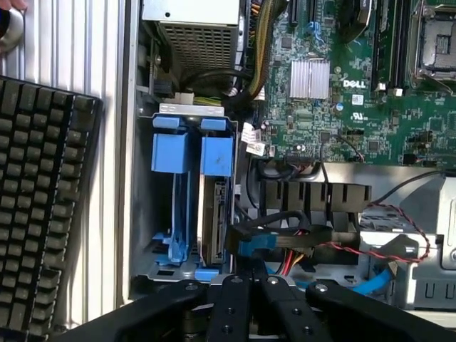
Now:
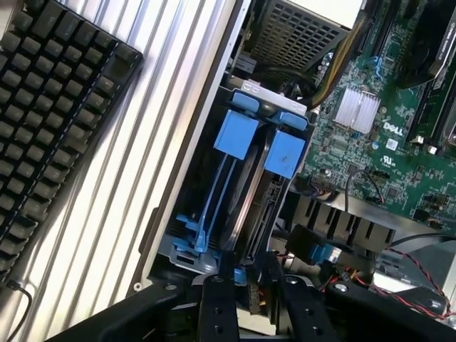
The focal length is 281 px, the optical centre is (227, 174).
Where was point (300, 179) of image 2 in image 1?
[278, 162]
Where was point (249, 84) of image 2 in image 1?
[165, 105]
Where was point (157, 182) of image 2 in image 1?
hidden
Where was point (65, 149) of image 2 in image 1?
[61, 203]
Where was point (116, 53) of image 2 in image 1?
[75, 105]
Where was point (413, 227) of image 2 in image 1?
[406, 173]
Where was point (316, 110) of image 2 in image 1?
[261, 96]
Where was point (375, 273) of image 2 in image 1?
[363, 233]
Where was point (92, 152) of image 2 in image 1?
[88, 195]
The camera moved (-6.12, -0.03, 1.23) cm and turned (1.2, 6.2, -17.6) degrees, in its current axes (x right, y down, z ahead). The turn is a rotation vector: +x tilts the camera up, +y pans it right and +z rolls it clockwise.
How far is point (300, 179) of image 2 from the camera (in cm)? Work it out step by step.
Match in image 1: (278, 162)
Lens distortion: small
Without the rotation = (278, 162) rotated by (-1.2, -6.2, 17.6) degrees = (248, 179)
Shift in x = 248 - 300 = -52 px
Pixels from centre = 248 - 227 = 21 px
Depth = (focal length × move right - pixels from centre × move ahead) / shift = (281 × (-6.12) - 21 × 1.23) / (-52) = (-1719.72 - 25.83) / (-52) = -1745.55 / (-52) = 33.6 cm
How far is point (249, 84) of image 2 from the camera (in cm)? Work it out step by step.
Match in image 1: (165, 105)
Lens distortion: small
Without the rotation = (165, 105) rotated by (-1.2, -6.2, 17.6) degrees = (157, 89)
Shift in x = 157 - 249 = -92 px
Pixels from centre = 157 - 227 = -70 px
Depth = (focal length × move right - pixels from centre × move ahead) / shift = (281 × (-6.12) - (-70) × 1.23) / (-92) = (-1719.72 - (-86.1)) / (-92) = -1633.62 / (-92) = 17.8 cm
